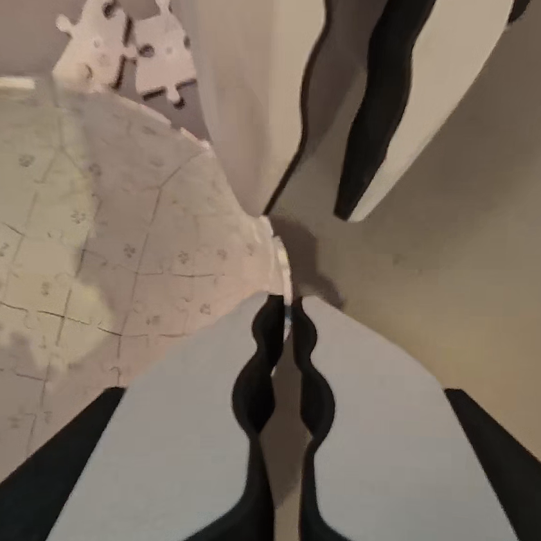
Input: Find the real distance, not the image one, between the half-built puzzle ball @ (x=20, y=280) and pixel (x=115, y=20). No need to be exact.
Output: 119 mm
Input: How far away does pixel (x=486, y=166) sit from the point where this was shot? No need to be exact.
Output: 217 mm
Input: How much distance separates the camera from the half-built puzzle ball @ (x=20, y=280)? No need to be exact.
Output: 167 mm
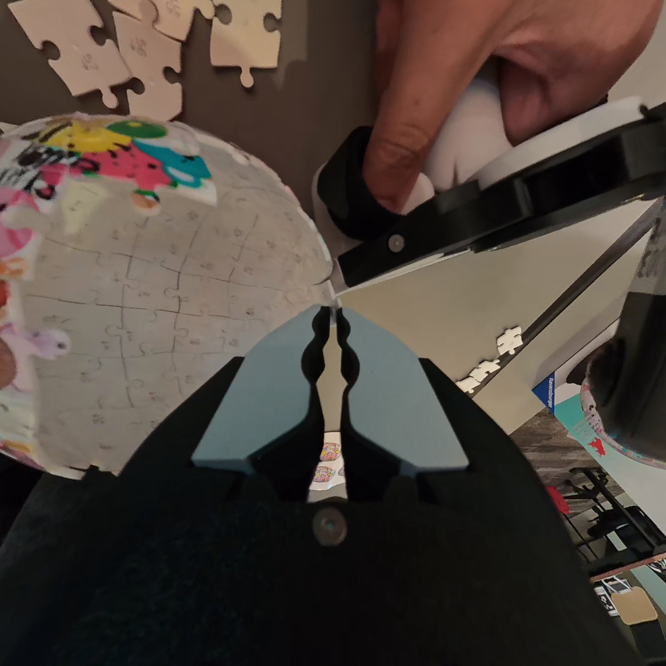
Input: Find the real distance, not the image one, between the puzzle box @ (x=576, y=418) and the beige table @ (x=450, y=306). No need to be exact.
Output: 232 mm
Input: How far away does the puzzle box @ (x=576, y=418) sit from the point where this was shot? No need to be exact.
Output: 325 mm
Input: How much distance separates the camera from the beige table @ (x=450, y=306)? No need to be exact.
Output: 245 mm
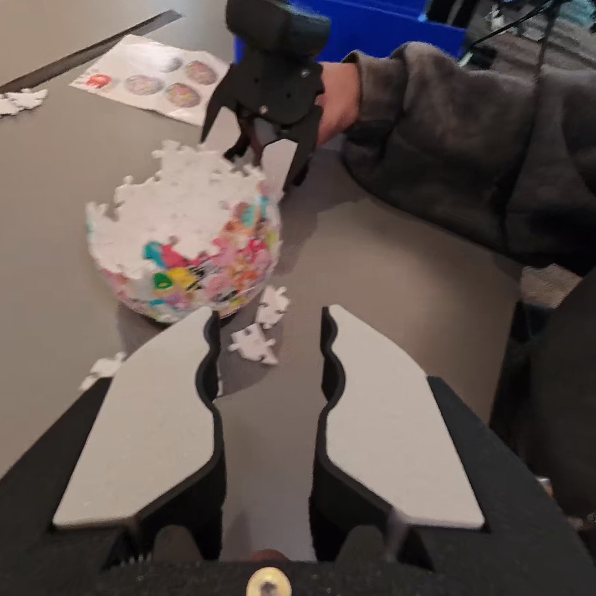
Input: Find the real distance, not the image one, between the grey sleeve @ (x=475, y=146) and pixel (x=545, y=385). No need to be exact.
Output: 232 mm
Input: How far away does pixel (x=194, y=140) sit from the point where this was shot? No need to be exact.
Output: 434 mm
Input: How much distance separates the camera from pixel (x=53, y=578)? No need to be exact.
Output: 47 mm
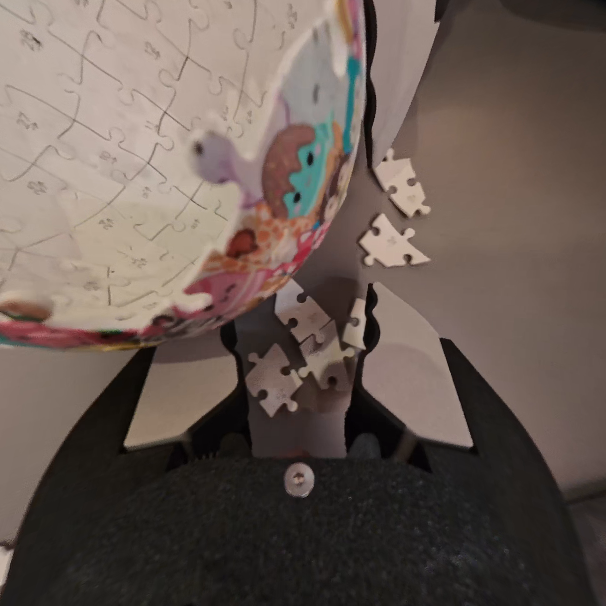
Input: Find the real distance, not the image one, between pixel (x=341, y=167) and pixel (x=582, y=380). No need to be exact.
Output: 219 mm
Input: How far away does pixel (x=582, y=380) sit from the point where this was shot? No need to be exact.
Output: 166 mm
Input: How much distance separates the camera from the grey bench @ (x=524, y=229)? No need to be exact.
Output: 167 mm
